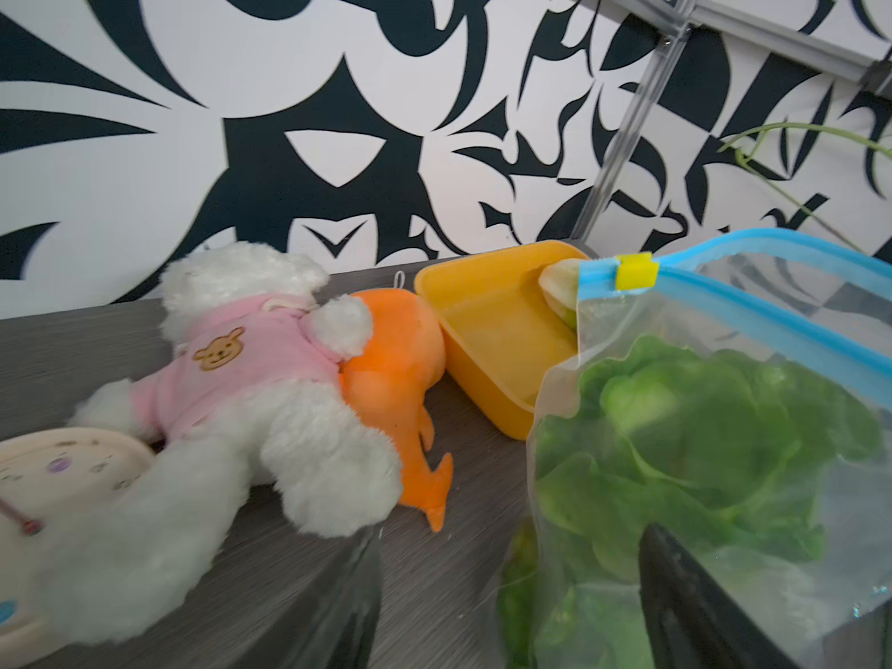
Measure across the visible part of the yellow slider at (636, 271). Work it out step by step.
Actual size ≈ 1.6 cm
Endpoints: (617, 273), (658, 269)
Size in pixels = √((658 - 617)² + (273 - 269)²) = 41 px
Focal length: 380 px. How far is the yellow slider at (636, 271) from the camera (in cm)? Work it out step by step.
Depth = focal length × actual size / size in pixels = 380 × 1.6 / 41 = 14.8 cm
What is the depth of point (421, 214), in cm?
58.2
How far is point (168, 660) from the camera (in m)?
0.23
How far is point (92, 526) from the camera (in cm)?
19.3
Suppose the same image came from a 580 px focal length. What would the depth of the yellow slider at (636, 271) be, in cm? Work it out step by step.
Depth = focal length × actual size / size in pixels = 580 × 1.6 / 41 = 22.6 cm
